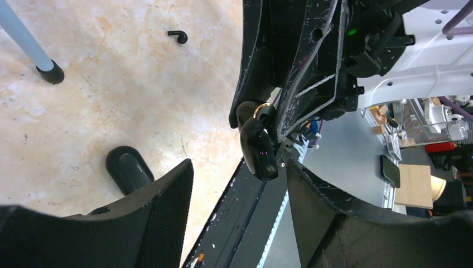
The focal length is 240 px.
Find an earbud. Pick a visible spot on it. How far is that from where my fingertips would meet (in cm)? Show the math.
Where the fingertips would meet: at (240, 165), depth ≈ 14.9 cm
Earbud: at (181, 34), depth ≈ 36.8 cm
Ahead = object depth − fingertip depth = 36.8 − 14.9 = 21.9 cm
Right of the fingertips ≈ -9.0 cm
Down from the fingertips ≈ -17.1 cm
Straight-line distance = √(ahead² + right² + down²) = √(21.9² + (-9.0)² + (-17.1)²) = 29.2 cm
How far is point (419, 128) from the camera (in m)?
0.92
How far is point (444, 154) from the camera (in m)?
4.12
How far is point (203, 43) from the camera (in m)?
0.41
